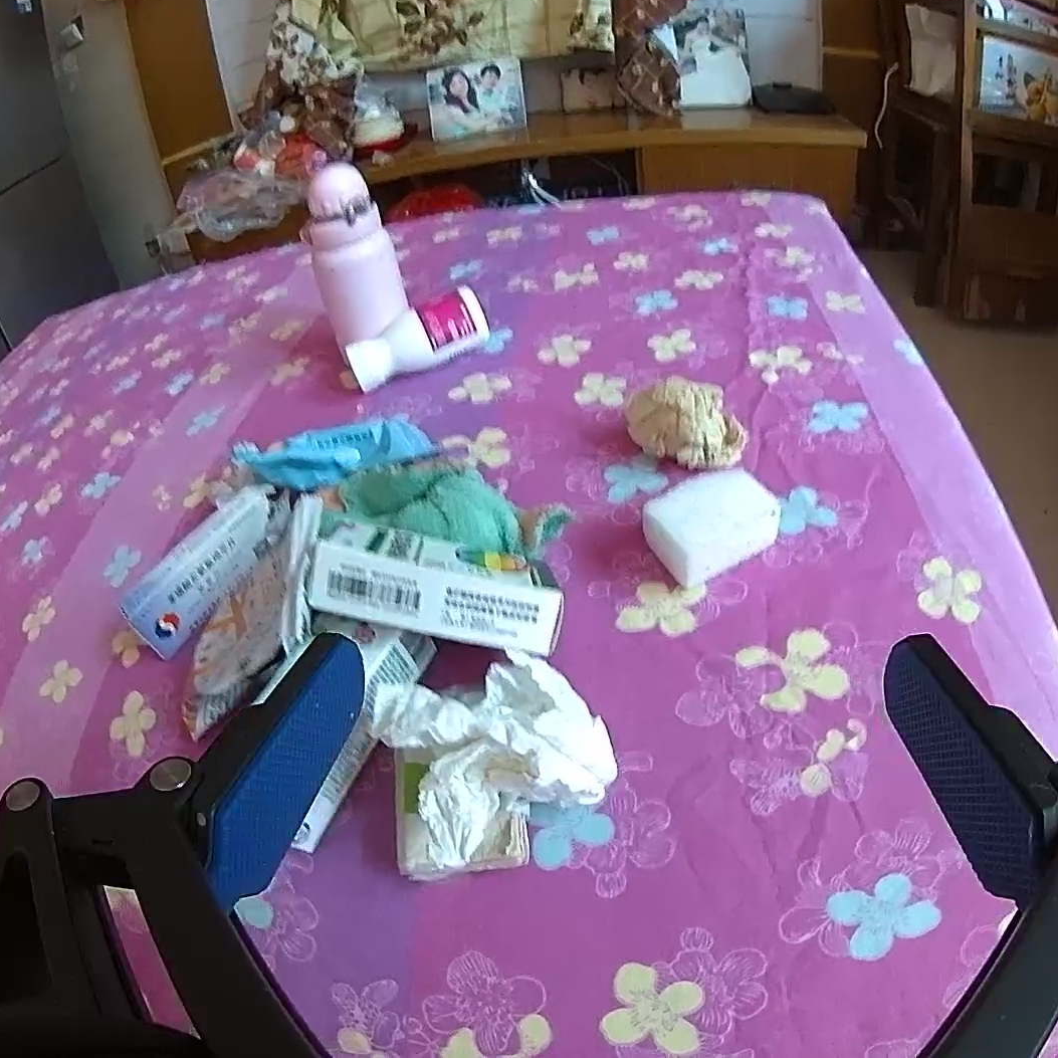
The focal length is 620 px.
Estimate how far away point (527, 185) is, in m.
1.425
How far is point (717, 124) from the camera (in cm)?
130.2
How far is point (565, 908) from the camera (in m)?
0.189
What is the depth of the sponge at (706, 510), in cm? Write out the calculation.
True span ≈ 4.8 cm
Edge pixels: (690, 479), (735, 564)
Span in the image = √((735 − 690)² + (564 − 479)²) = 96 px
Depth = focal length × true span / span in the image = 620 × 4.8 / 96 = 31.0 cm
